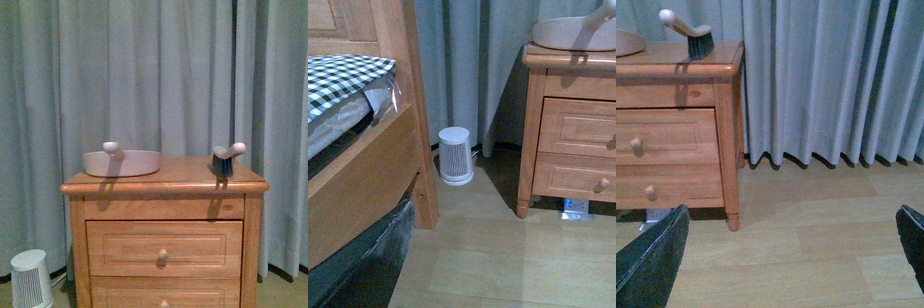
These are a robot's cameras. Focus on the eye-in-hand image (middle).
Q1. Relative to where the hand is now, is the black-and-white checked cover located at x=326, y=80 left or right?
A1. left

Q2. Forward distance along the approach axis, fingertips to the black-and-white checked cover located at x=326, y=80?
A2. 27.5 centimeters

